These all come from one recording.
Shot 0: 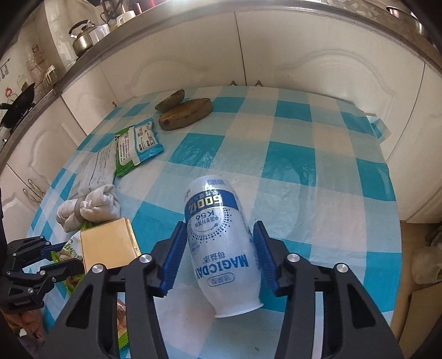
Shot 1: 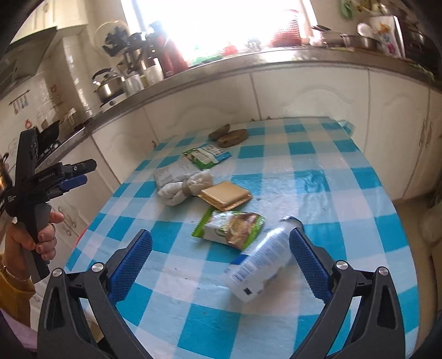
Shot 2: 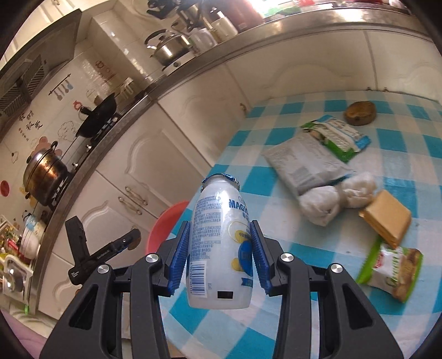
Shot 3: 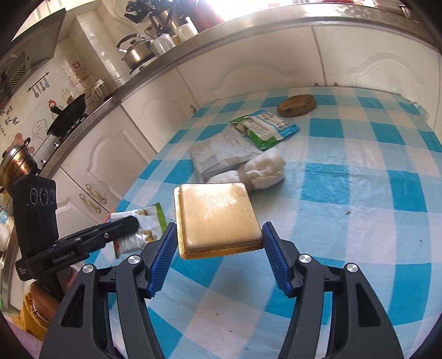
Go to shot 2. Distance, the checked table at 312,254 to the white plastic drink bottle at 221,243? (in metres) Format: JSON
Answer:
{"estimate_m": 0.132}
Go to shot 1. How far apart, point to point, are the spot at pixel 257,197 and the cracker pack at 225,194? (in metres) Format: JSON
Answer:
{"estimate_m": 0.050}
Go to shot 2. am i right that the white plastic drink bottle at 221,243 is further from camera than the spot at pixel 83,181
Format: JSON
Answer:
{"estimate": false}
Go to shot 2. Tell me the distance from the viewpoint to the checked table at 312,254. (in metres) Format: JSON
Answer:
{"estimate_m": 0.158}
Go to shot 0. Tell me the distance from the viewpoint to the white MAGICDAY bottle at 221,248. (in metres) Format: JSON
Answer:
{"estimate_m": 0.088}
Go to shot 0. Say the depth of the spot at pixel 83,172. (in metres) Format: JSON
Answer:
{"estimate_m": 0.194}
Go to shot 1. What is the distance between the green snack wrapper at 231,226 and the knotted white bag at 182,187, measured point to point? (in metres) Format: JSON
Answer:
{"estimate_m": 0.112}
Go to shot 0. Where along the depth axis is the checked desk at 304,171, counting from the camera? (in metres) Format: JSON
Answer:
{"estimate_m": 0.159}
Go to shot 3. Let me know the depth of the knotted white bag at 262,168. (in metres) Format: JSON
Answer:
{"estimate_m": 0.170}
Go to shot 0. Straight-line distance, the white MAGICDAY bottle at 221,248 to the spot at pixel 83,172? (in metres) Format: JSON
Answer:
{"estimate_m": 0.239}
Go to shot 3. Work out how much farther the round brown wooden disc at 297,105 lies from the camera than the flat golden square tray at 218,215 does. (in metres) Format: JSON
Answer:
{"estimate_m": 0.147}
